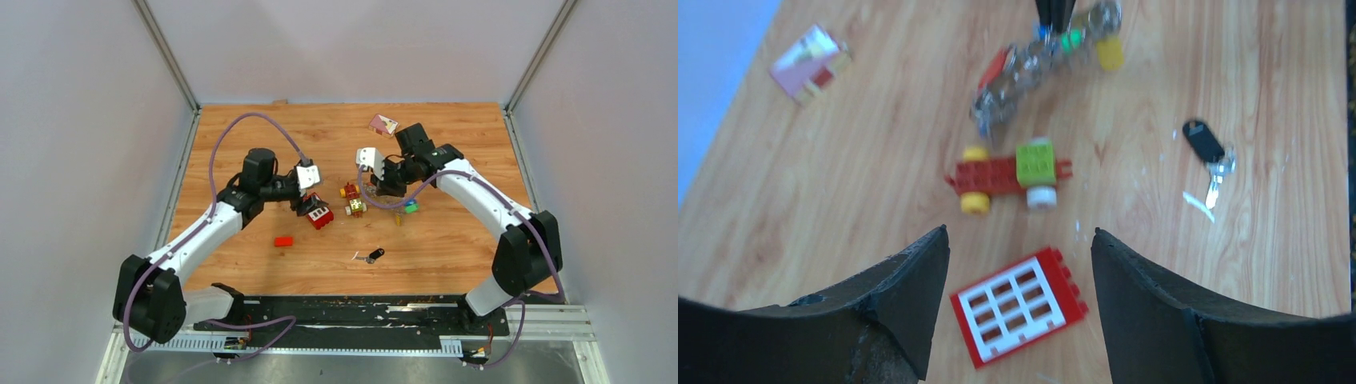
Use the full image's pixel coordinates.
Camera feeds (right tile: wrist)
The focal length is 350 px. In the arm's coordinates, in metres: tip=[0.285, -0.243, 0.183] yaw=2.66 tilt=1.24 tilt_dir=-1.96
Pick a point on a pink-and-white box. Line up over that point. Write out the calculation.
Pink-and-white box: at (810, 64)
Where the gripper would land: (1065, 273)
Error right in the picture ~ -0.310 m
Error up in the picture ~ 0.259 m
Picture right, in the arm's axes = (cos(yaw), sin(yaw)) = (cos(2.66), sin(2.66)) = (-0.886, 0.463)
Picture up, in the arm's axes = (-sin(yaw), cos(yaw)) = (-0.463, -0.886)
Move = error right * picture right + error up * picture up = -0.310 * (-0.886, 0.463) + 0.259 * (-0.463, -0.886) = (0.155, -0.373) m
Target = tip + move = (0.285, -0.243) + (0.155, -0.373) = (0.440, -0.616) m
Distance to move = sqrt(0.155**2 + (-0.373)**2) = 0.404 m
Lined up to begin with (within 0.02 m)? 0.404 >= 0.02, so no
